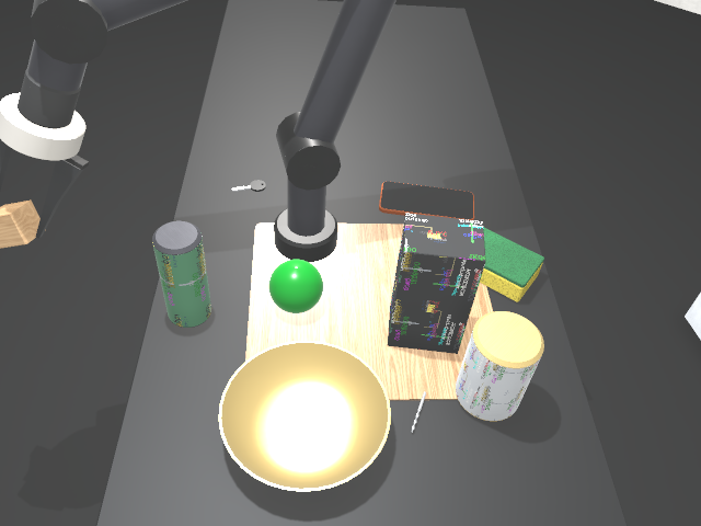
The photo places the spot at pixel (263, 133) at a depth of 43 inches.
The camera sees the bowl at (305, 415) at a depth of 28 inches.
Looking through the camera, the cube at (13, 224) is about 29 inches away.
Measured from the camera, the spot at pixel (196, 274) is 29 inches away.
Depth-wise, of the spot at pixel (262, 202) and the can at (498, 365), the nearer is the can at (498, 365).
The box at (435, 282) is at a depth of 28 inches.
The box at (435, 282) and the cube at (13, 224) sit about 19 inches from each other.
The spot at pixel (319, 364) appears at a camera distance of 29 inches.
